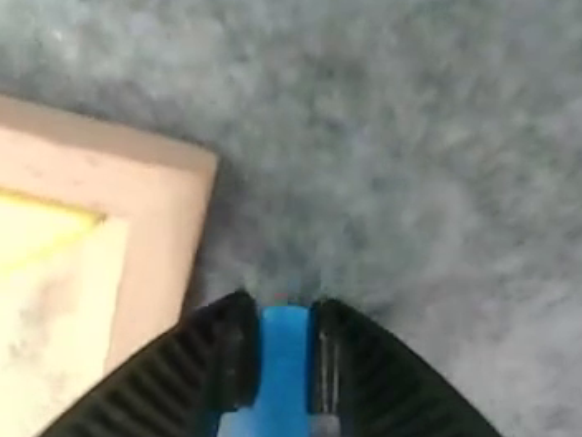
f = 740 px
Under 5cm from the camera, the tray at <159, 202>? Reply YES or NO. NO
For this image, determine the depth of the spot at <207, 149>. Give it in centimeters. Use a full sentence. Looking through the camera, the spot at <207, 149> is about 11cm away.
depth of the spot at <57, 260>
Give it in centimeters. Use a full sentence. The camera is separated from the spot at <57, 260> by 12cm.
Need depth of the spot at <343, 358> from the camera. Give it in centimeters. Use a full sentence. The spot at <343, 358> appears at a camera distance of 11cm.
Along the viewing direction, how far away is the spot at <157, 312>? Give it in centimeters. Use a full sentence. The spot at <157, 312> sits 12cm from the camera.
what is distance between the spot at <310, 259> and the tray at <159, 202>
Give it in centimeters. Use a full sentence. The distance of the spot at <310, 259> from the tray at <159, 202> is about 3cm.
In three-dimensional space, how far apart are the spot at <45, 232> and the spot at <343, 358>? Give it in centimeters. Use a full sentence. The distance separating the spot at <45, 232> and the spot at <343, 358> is roughly 5cm.
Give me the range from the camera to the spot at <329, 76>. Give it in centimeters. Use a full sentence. The distance between the lens and the spot at <329, 76> is 10cm.
